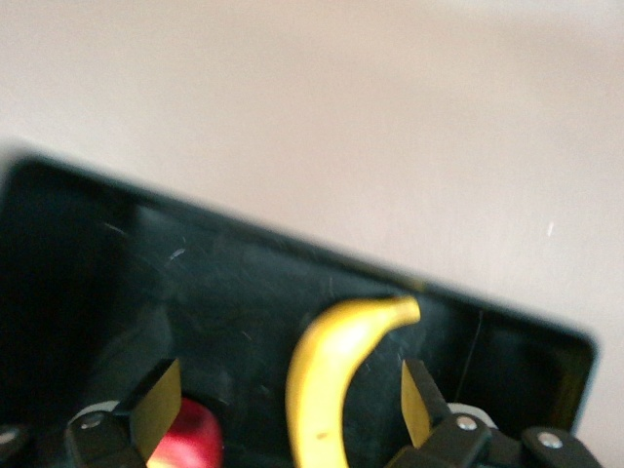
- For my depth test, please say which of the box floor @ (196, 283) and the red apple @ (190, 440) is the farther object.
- My answer is the box floor.
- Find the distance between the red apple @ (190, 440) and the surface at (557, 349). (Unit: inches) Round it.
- About 9 in.
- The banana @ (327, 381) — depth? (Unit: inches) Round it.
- Its depth is about 10 in.
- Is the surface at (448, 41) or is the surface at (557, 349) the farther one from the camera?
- I'd go with the surface at (448, 41).
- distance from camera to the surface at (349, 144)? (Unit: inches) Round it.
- 11 in, roughly.
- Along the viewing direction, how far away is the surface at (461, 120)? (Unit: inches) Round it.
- Depth: 12 in.
